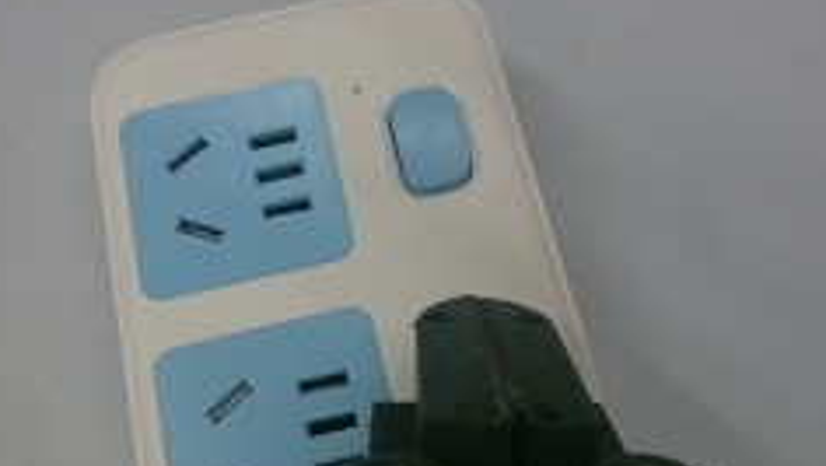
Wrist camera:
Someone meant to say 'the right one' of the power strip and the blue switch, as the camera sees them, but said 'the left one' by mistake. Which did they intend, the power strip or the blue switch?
the blue switch

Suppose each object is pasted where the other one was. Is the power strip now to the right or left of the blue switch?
right

